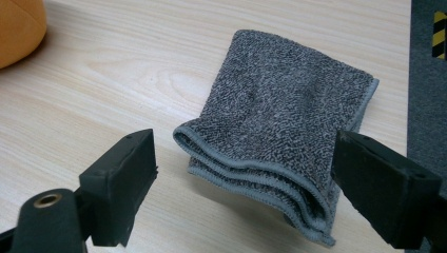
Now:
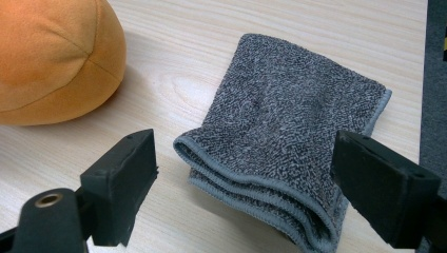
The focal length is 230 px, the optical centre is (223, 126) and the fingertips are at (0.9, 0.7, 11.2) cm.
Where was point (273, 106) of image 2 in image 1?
[267, 97]
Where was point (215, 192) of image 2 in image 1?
[214, 179]
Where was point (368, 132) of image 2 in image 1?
[358, 119]
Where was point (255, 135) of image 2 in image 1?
[251, 124]
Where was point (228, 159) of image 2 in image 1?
[225, 147]
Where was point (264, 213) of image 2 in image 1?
[261, 194]
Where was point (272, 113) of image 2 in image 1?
[266, 102]
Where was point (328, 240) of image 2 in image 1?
[323, 219]
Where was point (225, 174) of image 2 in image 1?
[223, 161]
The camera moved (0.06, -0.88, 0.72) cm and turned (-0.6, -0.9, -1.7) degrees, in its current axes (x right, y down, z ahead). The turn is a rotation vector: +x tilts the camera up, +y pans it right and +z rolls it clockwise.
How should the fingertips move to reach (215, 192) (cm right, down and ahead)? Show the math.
Match in image 1: (214, 179)
Lens distortion: small
With the camera's turn undone = (214, 179) rotated by (0.6, 0.9, 1.7) degrees = (216, 176)
Disparity in y = 176 − 192 = -16 px
Pixels from centre = 176 − 126 = 50 px
Depth = (focal length × move down − pixels from centre × move ahead) / disparity = (230 × (-0.88) − 50 × 0.72) / (-16) = (-202.4 − 36) / (-16) = -238.4 / (-16) = 14.9 cm
Right of the camera = (x − centre x) × depth / focal length = (215 − 223) × 14.9 / 230 = -0.5 cm
Down from the camera = (y − centre y) × depth / focal length = (192 − 126) × 14.9 / 230 = 4.3 cm
From the fingertips = (right, down, depth) − fingertips = (-0.5, 4.3, 14.9) − (0.9, 0.7, 11.2) = (-1.4, 3.6, 3.7) cm
Would closing now pinch that exact spot? no
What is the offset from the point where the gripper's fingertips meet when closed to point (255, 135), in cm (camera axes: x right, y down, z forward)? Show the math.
Match in image 1: (251, 124)
Lens distortion: small
With the camera's turn undone = (251, 124) rotated by (0.6, 0.9, 1.7) degrees = (255, 122)
Disparity in y = 122 − 135 = -13 px
Pixels from centre = 122 − 126 = -4 px
Depth = (focal length × move down − pixels from centre × move ahead) / disparity = (230 × (-0.88) − (-4) × 0.72) / (-13) = (-202.4 − (-2.88)) / (-13) = -199.52 / (-13) = 15.3 cm
Right of the camera = (x − centre x) × depth / focal length = (255 − 223) × 15.3 / 230 = 2.1 cm
Down from the camera = (y − centre y) × depth / focal length = (135 − 126) × 15.3 / 230 = 0.6 cm
From the fingertips = (right, down, depth) − fingertips = (2.1, 0.6, 15.3) − (0.9, 0.7, 11.2) = (1.2, -0.1, 4.1) cm
Would closing now pinch that exact spot? no
